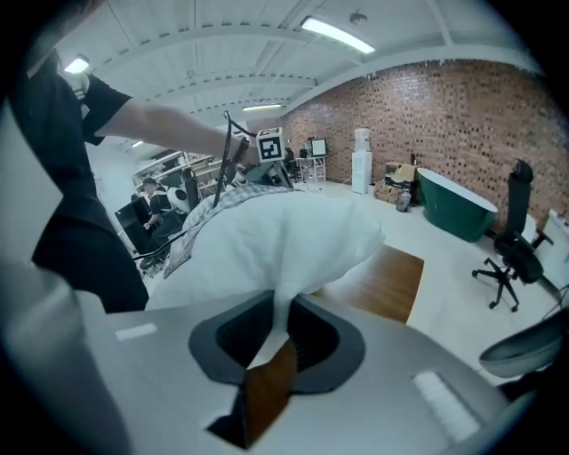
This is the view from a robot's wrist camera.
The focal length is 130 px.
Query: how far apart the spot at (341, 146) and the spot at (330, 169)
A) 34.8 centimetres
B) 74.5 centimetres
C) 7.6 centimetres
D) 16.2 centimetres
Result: B) 74.5 centimetres
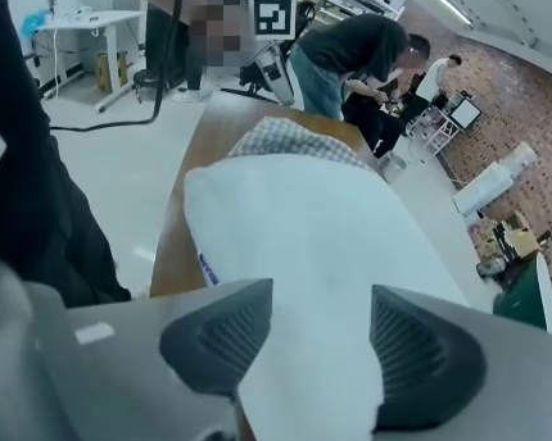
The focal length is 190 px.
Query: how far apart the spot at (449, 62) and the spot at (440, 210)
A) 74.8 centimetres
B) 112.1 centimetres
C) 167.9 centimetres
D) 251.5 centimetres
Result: D) 251.5 centimetres
